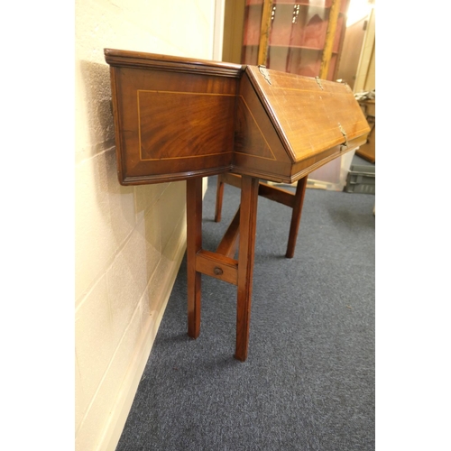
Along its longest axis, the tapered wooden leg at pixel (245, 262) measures 0.56 meters.
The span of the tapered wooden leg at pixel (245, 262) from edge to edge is 0.04 meters.
